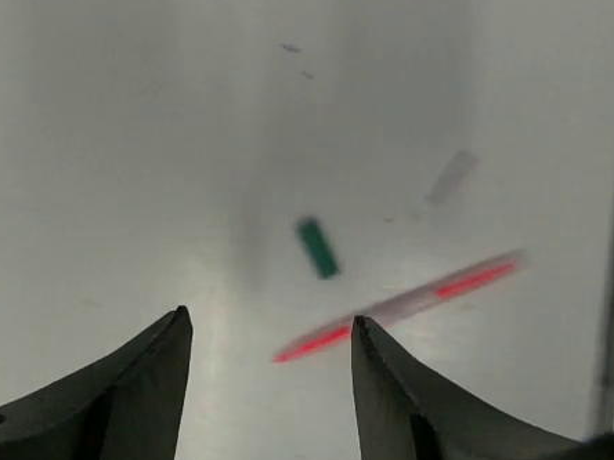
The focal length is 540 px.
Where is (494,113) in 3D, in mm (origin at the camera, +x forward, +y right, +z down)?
(291, 99, -61)

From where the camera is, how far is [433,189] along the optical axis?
292 millimetres

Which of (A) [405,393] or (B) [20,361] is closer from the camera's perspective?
(A) [405,393]

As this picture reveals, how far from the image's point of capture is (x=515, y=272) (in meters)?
0.297

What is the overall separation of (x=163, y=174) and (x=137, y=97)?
42 mm

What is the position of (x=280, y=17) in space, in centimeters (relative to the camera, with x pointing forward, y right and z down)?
(28.4, -1.4, -10.9)

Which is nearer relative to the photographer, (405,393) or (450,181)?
(405,393)

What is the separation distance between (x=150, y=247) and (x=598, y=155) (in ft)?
0.805

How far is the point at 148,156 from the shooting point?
28.6 centimetres

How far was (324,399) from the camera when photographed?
298 mm

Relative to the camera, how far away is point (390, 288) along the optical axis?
295 mm

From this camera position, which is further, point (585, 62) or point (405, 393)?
point (585, 62)

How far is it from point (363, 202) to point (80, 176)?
0.493 ft

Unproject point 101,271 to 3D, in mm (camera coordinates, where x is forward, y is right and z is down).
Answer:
(289, -111, 23)

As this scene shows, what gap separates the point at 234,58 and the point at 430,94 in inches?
4.09

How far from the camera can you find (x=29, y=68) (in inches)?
11.06

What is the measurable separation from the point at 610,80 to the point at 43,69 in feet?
0.976

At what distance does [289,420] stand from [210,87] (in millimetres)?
186

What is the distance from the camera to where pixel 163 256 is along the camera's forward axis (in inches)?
11.39

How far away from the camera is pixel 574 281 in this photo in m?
0.299

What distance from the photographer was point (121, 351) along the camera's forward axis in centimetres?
10.8
